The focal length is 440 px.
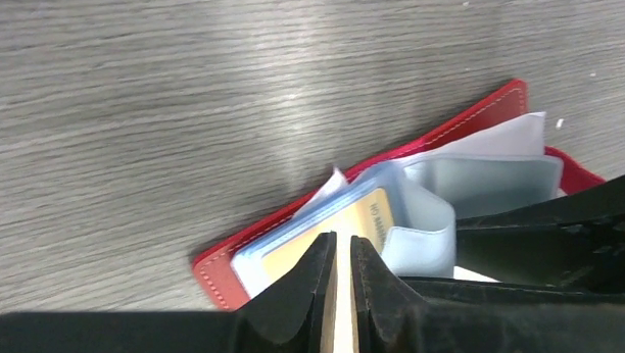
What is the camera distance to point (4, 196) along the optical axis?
12.7 centimetres

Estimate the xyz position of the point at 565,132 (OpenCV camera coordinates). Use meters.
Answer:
(0.135, -0.024, 0.224)

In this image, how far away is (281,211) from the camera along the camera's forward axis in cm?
16.6

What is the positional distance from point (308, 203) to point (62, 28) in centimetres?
9.3

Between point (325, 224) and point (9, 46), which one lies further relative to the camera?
point (325, 224)

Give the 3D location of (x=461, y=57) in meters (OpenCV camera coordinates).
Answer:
(0.060, -0.048, 0.174)

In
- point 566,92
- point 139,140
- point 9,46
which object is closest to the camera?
point 9,46

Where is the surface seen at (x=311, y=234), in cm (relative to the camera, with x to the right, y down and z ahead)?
(0.0, 2.2, 16.7)

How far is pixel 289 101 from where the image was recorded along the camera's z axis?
15.1cm

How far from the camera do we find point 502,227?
0.162 metres

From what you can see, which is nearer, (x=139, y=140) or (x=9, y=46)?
(x=9, y=46)

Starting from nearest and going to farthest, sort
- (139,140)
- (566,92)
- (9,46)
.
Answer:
(9,46), (139,140), (566,92)

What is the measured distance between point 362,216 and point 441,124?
5.3 centimetres

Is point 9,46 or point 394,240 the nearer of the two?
point 9,46

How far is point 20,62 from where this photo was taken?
0.116 metres

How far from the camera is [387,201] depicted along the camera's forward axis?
174 millimetres

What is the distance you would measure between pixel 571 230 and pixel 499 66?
7.6 cm

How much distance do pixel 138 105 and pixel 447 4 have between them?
11.3cm

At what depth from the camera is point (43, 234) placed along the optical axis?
0.445 ft

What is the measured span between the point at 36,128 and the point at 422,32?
12.7 centimetres

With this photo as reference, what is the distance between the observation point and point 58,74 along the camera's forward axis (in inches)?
4.74

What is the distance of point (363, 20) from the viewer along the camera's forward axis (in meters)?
0.150

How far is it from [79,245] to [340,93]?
9.8 centimetres
